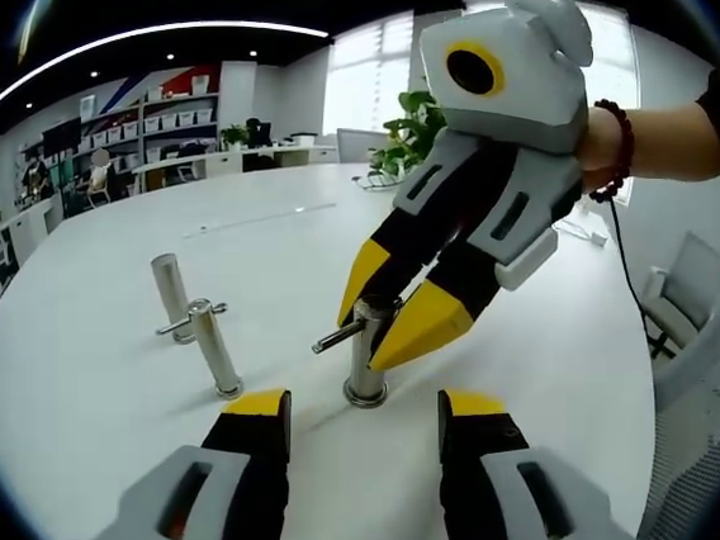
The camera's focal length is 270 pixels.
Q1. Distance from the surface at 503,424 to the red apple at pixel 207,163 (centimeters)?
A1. This photo doesn't show any red apple.

